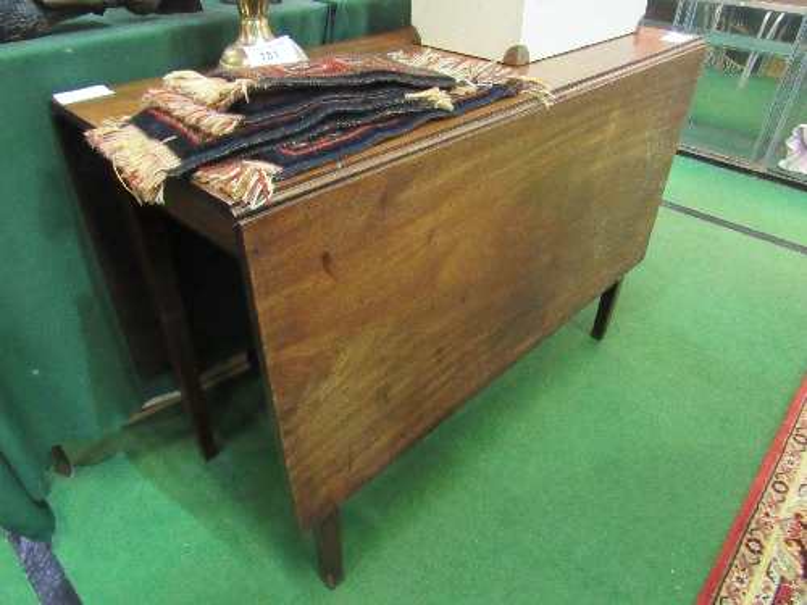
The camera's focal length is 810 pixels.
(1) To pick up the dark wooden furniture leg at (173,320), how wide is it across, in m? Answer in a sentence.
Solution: The dark wooden furniture leg at (173,320) measures 0.048 m across.
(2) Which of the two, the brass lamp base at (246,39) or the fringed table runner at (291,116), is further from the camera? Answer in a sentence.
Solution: When the brass lamp base at (246,39) and the fringed table runner at (291,116) are compared by camera distance, the farther is the brass lamp base.
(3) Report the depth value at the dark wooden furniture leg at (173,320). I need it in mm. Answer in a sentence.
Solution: From the viewpoint of this photo, the dark wooden furniture leg at (173,320) is 1675 mm away.
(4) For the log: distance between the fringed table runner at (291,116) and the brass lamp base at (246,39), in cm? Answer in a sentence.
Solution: The estimated distance from the brass lamp base at (246,39) to the fringed table runner at (291,116) is 39.2 cm.
